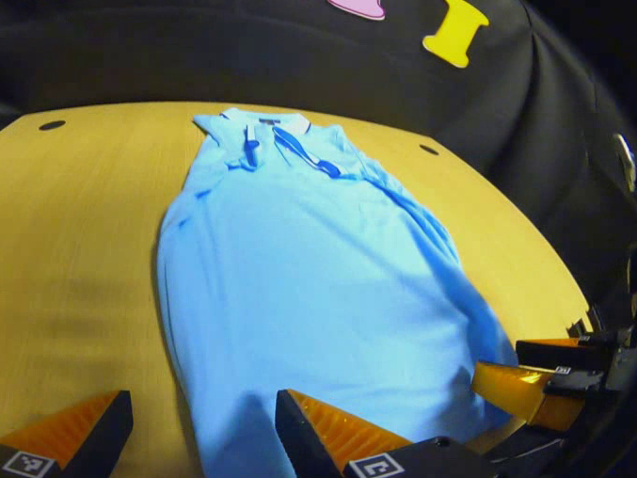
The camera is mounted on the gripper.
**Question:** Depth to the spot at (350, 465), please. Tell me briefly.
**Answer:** 7.2 centimetres.

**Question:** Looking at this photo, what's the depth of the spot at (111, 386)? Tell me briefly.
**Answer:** Roughly 12.1 centimetres from the viewpoint.

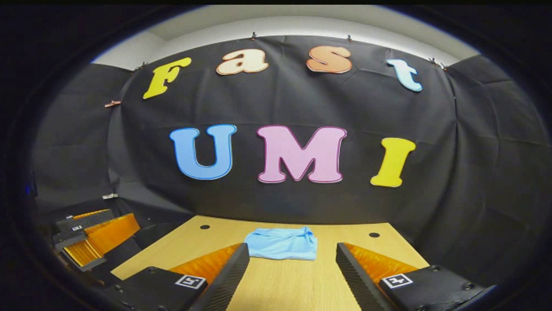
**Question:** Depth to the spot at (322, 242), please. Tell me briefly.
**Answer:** 63.6 centimetres.

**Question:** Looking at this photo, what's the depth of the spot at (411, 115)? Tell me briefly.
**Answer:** Roughly 56.6 centimetres from the viewpoint.

